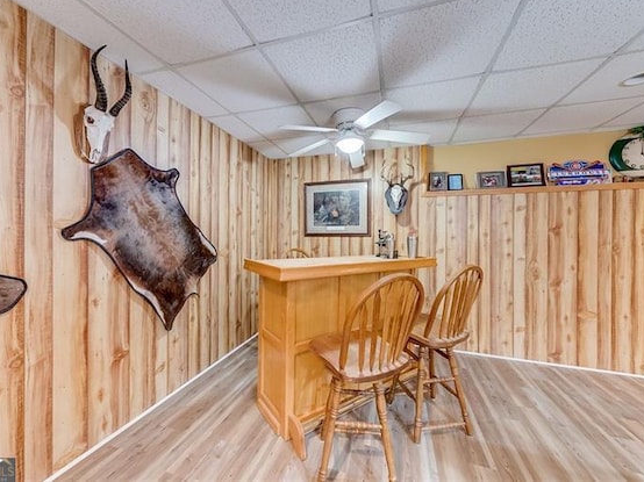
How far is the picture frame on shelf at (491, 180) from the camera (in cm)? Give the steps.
Opposite edges: (476, 180), (506, 178)
True span ≈ 33.7 cm
Apparent span = √((506 − 476)² + (180 − 178)²) = 30 px
Focal length ≈ 290 px
Depth = focal length × true span ÷ apparent span = 290 × 33.7 ÷ 30 = 325.8 cm
